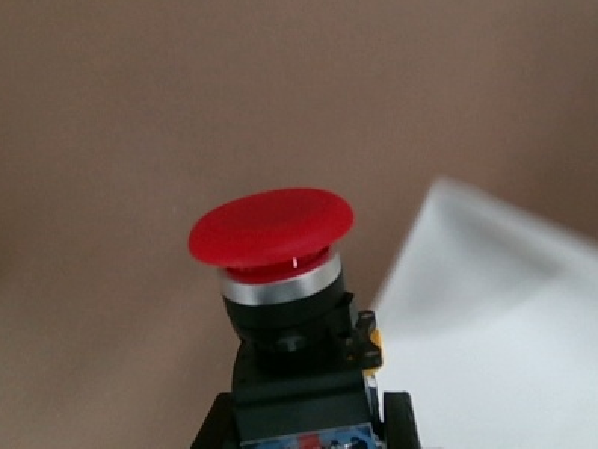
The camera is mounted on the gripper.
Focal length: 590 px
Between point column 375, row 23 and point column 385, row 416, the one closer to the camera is point column 385, row 416.
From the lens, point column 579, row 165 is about thirty-two centimetres away.
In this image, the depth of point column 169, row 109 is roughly thirty-five centimetres.
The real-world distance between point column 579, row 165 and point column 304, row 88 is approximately seventeen centimetres.
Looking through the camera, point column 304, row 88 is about thirty-three centimetres away.
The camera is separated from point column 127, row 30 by thirty-four centimetres.
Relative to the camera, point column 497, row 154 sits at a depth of thirty-three centimetres.
